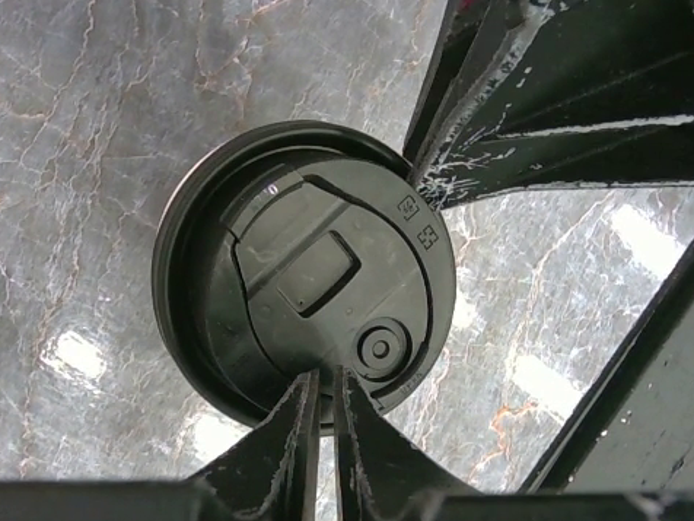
To pick up the round black plastic lid seen at (301,254), how wide is it across?
8.0 centimeters
Give me the range from the camera to the round black plastic lid seen at (301,254).
14.4 centimeters
